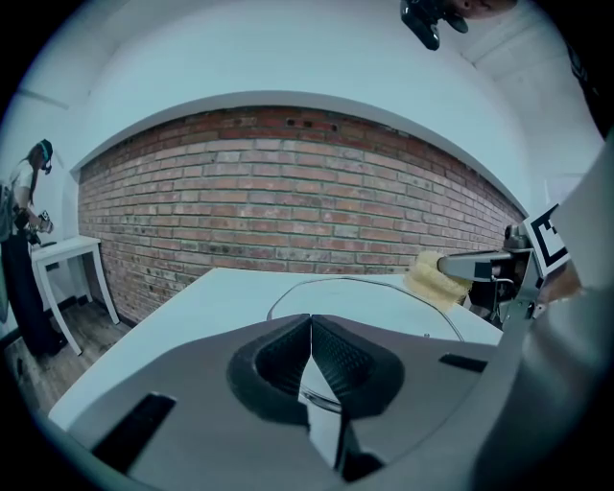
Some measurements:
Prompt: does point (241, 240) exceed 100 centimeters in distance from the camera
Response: No

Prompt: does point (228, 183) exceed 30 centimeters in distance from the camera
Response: Yes

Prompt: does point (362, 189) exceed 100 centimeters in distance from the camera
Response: No

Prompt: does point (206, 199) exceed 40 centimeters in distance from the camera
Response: Yes

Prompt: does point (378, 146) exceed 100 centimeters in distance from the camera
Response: No

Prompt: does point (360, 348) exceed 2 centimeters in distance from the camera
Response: Yes

